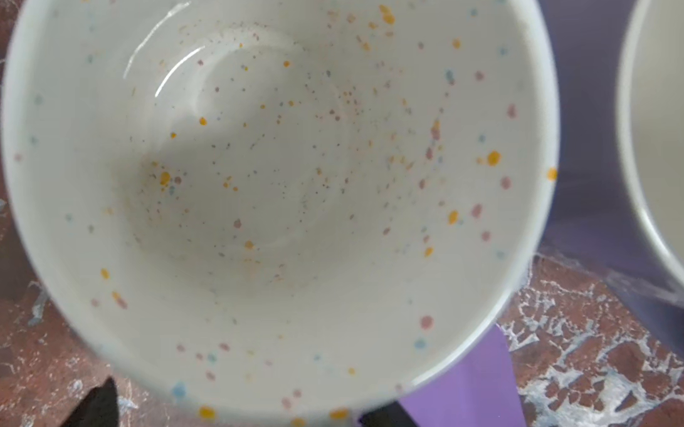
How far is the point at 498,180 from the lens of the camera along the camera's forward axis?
0.085m

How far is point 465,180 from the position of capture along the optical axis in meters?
0.092

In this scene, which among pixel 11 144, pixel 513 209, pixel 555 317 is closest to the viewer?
pixel 11 144

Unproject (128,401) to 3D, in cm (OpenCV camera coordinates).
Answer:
(-8.4, 7.0, 15.9)

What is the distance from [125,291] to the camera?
0.072m

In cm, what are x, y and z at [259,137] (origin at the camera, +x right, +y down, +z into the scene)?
(-3.0, -2.6, 15.0)

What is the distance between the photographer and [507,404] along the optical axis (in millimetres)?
186

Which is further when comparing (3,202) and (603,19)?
(3,202)

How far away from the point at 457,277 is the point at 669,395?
0.192 meters

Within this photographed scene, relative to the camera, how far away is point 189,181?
0.144 metres

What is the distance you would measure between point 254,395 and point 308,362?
0.044ft

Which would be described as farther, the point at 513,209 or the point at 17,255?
the point at 17,255

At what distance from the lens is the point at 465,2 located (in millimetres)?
78

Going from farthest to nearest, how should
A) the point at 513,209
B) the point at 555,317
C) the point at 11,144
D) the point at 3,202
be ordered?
the point at 555,317 > the point at 3,202 > the point at 513,209 > the point at 11,144

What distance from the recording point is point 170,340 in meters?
0.073

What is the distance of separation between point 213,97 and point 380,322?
3.74 inches

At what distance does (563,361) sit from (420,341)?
155 millimetres

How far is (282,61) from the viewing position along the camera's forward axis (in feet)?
0.474

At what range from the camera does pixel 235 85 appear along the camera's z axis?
0.144 m

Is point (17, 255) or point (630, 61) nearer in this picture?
point (630, 61)

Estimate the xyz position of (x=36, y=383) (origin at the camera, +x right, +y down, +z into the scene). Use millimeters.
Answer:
(-118, 63, 147)

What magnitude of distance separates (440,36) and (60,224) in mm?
78
